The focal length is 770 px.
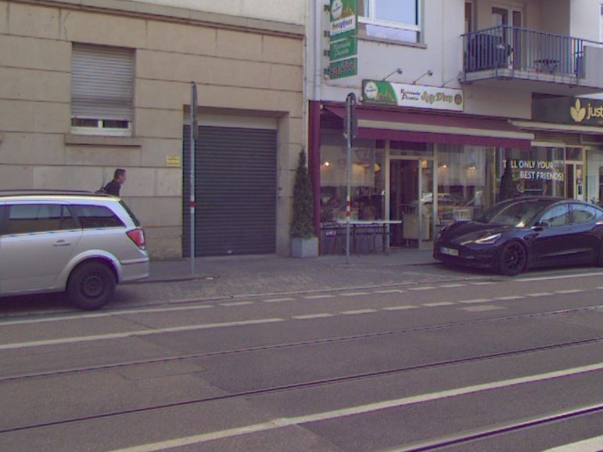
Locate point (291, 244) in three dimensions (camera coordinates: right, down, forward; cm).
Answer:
(-19, 36, 1637)

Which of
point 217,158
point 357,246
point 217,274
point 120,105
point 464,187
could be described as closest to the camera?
point 217,274

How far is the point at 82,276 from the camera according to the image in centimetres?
1047

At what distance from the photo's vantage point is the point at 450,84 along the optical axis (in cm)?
1861

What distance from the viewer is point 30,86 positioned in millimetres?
13662

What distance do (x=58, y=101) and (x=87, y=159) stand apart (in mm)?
1133

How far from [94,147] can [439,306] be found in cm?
770

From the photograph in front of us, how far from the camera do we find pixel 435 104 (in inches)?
726

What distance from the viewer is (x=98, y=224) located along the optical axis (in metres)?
10.6

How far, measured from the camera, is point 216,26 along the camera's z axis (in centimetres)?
1540

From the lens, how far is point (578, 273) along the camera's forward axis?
1372 cm

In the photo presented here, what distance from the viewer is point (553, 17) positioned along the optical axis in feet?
69.4

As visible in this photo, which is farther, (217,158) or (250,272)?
(217,158)

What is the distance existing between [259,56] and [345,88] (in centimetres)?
212

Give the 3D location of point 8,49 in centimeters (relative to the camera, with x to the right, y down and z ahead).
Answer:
(-505, -295, 1343)

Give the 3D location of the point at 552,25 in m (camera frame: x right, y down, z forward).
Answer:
(7.11, -5.45, 21.16)

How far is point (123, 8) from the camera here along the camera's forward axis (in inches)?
565

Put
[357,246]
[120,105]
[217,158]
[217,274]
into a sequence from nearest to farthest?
[217,274] < [120,105] < [217,158] < [357,246]

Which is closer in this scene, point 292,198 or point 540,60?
point 292,198

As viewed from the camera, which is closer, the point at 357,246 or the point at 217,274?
the point at 217,274

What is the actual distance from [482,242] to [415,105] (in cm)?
486

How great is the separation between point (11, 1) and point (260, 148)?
5.63m

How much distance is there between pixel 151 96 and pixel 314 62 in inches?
148
